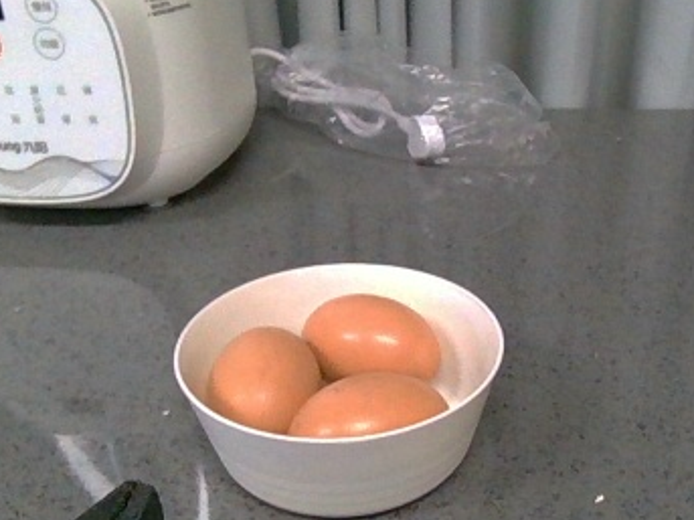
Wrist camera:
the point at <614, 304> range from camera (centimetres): 40.0
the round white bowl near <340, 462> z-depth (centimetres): 24.7
